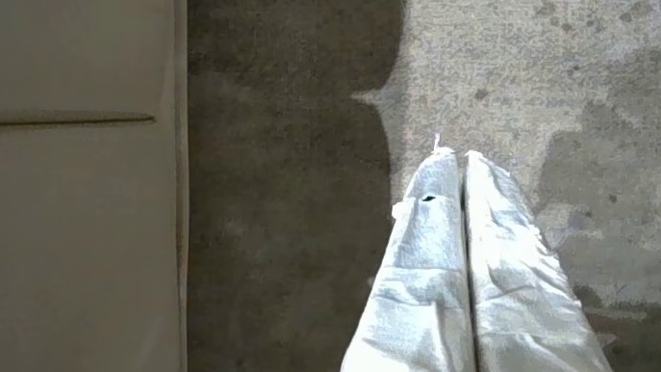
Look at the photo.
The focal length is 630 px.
Q: Work out how far the point at x=230, y=43 is from the camera's viewpoint.
A: 2008 mm
B: 1032 mm
C: 531 mm
D: 273 mm
A: C
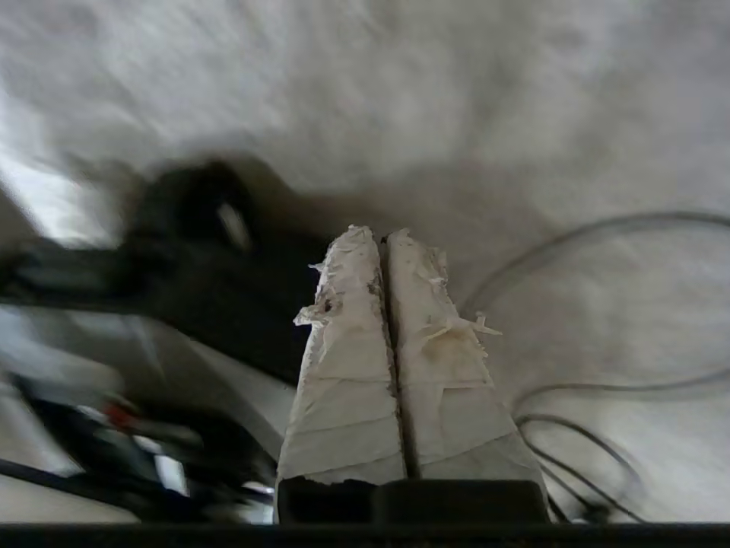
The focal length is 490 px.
Q: Work out how far the point at x=74, y=230 is from the camera's viewpoint.
A: 929 mm
B: 323 mm
C: 460 mm
D: 653 mm
A: D
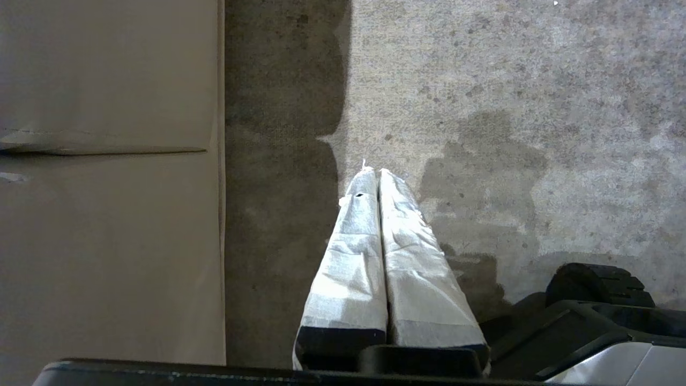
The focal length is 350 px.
Q: Work out how far the point at x=137, y=222 is from the camera's viewpoint.
A: 225 mm
B: 135 mm
C: 373 mm
A: A
